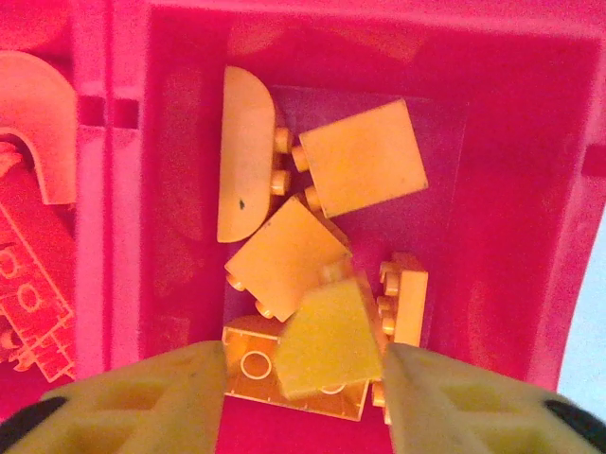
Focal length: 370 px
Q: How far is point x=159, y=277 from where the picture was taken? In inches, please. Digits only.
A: 4.2
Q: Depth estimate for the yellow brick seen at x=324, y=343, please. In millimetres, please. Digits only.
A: 106
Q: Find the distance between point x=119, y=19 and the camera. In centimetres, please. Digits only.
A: 8.6
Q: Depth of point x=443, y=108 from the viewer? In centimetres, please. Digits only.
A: 15.1
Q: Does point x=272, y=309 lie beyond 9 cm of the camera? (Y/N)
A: Y
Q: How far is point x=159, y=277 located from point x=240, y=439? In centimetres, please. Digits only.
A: 8.7
